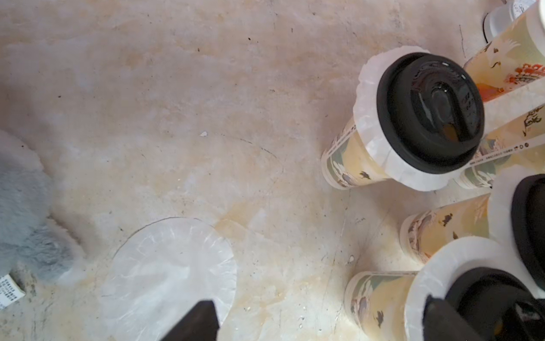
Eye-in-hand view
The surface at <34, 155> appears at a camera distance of 29.4 cm.
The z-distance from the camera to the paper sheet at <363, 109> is 20.3 cm.
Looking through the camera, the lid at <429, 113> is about 18.3 cm away.
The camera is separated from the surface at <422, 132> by 17.8 cm.
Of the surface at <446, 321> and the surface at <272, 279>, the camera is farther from the surface at <272, 279>.
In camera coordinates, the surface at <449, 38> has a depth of 45.6 cm.
